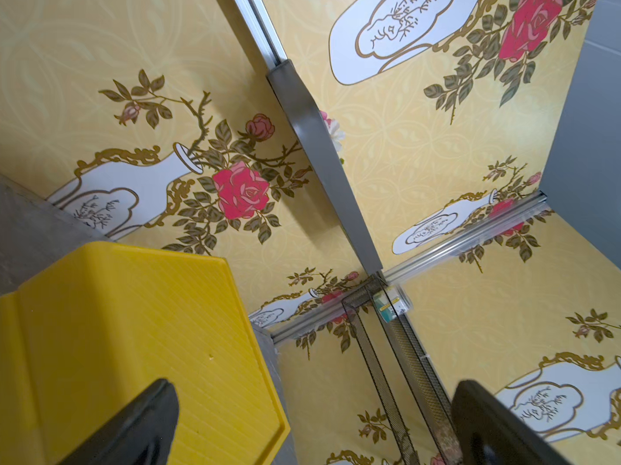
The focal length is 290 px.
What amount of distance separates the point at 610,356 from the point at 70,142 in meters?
1.159

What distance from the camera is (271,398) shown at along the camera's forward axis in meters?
0.322

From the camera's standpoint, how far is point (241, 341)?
32.2 cm

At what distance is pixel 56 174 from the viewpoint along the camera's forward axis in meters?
0.439

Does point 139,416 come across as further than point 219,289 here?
No

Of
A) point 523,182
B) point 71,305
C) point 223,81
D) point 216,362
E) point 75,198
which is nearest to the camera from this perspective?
point 71,305

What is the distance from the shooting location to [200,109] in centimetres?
43.8

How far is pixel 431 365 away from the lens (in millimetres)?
758

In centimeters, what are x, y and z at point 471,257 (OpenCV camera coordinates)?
(51.0, 7.5, 92.8)

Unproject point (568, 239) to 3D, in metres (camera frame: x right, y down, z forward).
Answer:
(0.759, 0.019, 0.858)

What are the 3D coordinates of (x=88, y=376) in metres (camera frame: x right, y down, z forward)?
(-0.137, 0.083, 0.180)

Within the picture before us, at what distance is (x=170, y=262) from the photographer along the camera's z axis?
0.267m

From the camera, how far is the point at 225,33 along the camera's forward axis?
0.380 m

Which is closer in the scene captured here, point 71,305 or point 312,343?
point 71,305

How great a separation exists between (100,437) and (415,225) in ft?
2.777

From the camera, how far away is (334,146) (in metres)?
0.388

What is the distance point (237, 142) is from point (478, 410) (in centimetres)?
48.7

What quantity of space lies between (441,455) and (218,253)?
637 mm

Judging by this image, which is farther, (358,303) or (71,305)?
(358,303)

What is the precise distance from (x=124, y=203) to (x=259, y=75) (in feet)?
1.018

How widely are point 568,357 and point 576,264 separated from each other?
0.823ft

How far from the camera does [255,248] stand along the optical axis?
69.4 centimetres

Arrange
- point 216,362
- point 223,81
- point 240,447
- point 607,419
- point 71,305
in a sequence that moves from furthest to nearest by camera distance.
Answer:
point 607,419
point 223,81
point 216,362
point 240,447
point 71,305
